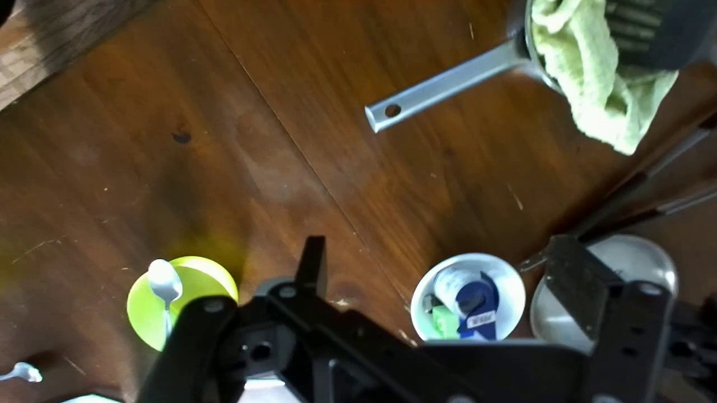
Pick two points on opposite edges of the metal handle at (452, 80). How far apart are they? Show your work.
Real size ≈ 15.1 cm
Opposite edges: (368, 119), (523, 48)
Apparent size = sqrt((523 - 368)^2 + (119 - 48)^2) = 170 px
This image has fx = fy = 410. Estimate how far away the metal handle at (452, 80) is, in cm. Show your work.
Depth = focal length * real size / apparent size = 410 * 15.1 / 170 = 36.4 cm
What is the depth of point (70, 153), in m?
0.44
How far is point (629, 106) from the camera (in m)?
0.34
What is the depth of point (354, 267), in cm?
50.0
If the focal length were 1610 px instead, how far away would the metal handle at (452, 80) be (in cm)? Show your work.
Depth = focal length * real size / apparent size = 1610 * 15.1 / 170 = 143.0 cm
